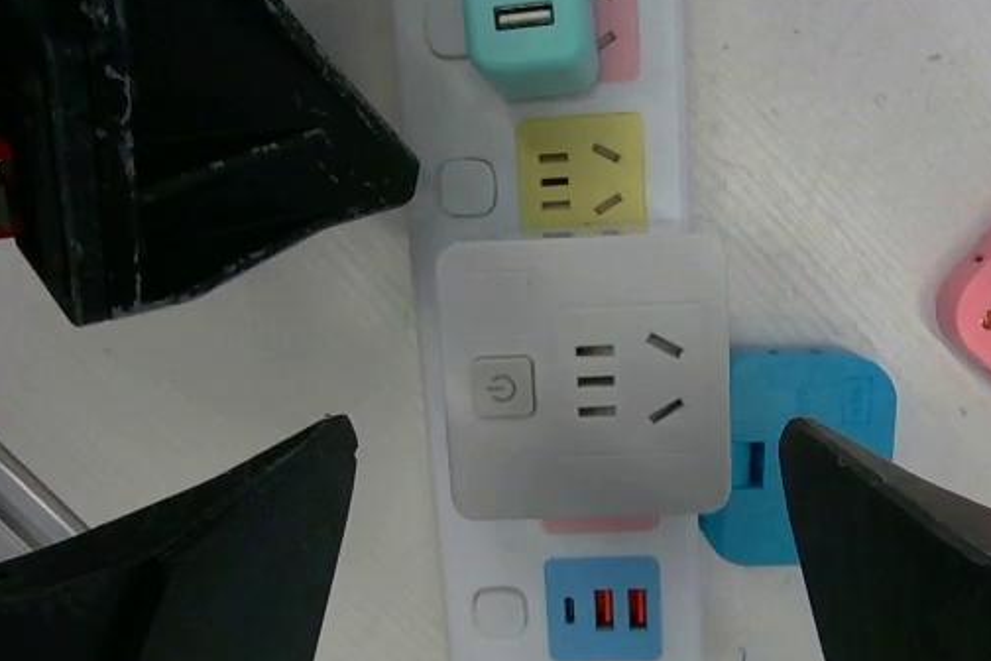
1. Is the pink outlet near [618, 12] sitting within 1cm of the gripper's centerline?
No.
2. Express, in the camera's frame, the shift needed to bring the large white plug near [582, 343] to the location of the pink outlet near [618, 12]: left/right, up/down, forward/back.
1.0cm to the right; 8.7cm up; 4.2cm forward.
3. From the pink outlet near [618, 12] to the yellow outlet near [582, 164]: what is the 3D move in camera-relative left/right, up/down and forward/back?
0.9cm to the left; 3.9cm down; 0.5cm forward.
